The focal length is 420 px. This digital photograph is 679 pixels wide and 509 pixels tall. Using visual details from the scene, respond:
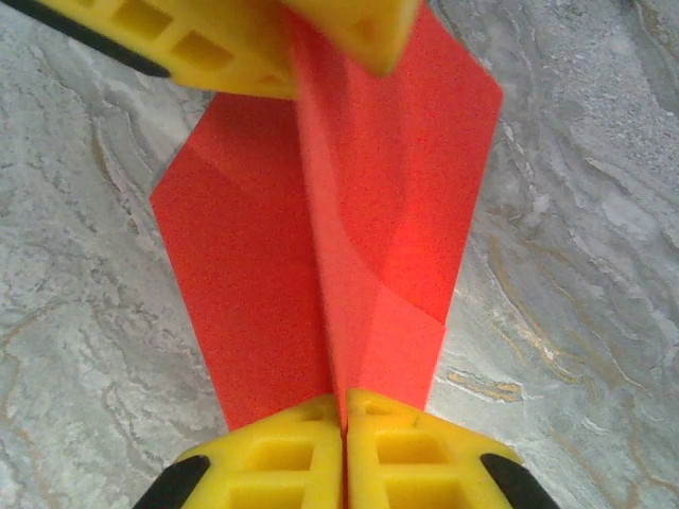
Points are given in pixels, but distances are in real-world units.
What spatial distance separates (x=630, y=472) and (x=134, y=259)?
160mm

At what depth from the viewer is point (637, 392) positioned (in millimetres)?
133

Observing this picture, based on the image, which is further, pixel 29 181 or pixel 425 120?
pixel 425 120

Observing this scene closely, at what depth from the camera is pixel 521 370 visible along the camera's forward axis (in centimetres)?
12.8

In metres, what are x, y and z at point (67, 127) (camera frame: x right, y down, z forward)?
(-0.086, -0.040, 0.129)

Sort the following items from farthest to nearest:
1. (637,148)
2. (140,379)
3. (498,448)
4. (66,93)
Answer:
(637,148) > (66,93) > (140,379) > (498,448)

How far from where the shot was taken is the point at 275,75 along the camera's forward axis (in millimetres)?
84

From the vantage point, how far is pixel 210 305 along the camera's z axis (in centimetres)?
11.6

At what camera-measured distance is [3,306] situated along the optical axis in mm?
108

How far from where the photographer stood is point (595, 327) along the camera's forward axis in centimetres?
13.9

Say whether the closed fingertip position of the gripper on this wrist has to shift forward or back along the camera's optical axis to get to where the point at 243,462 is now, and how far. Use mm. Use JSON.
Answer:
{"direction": "back", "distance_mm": 28}

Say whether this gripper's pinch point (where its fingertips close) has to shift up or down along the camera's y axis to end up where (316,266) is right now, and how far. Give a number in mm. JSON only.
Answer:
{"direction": "up", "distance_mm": 32}

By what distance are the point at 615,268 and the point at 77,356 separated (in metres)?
0.175

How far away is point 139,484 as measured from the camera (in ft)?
0.329

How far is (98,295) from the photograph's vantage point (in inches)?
4.47

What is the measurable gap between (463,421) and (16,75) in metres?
0.176

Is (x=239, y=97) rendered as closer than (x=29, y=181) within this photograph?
No

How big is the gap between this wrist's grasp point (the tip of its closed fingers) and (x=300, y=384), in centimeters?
2.2

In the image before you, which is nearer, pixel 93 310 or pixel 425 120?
pixel 93 310

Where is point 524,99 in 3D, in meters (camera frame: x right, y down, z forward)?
(0.076, -0.064, 0.170)

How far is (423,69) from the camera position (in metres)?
0.160

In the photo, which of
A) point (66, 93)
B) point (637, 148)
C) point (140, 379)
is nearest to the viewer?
point (140, 379)

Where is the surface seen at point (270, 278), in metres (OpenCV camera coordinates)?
(-0.021, 0.007, 0.121)

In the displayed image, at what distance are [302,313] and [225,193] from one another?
1.77 inches

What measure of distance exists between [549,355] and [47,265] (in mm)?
152

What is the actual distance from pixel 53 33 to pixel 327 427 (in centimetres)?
15.7

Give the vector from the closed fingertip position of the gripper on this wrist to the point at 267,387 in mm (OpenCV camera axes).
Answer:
(-21, 0, 17)
